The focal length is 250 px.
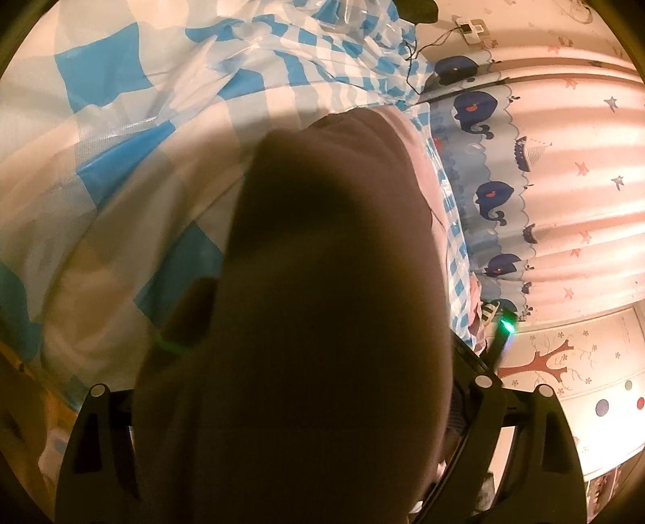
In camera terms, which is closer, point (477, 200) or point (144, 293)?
point (144, 293)

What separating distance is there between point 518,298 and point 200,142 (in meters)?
1.84

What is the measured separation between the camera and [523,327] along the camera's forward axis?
1.39 metres

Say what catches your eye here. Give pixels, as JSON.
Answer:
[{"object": "whale-print curtain", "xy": [544, 181]}]

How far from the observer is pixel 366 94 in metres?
0.44

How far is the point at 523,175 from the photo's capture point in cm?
82.9

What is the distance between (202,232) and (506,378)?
2.03 metres

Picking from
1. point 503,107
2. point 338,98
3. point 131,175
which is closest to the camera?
point 131,175

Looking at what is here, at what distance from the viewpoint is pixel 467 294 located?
0.96 meters

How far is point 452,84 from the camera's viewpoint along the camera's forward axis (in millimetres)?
731

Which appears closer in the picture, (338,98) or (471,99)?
(338,98)

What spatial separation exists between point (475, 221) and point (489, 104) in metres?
0.62

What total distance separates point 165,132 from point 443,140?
3.793ft

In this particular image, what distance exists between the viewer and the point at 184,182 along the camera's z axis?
10.6 cm

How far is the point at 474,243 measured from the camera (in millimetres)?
1159

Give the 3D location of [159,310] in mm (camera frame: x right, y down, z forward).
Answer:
(-75, 22, 97)

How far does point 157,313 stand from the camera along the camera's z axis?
0.315 ft

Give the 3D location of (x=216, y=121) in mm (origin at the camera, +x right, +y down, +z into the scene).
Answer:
(-59, -80, 115)
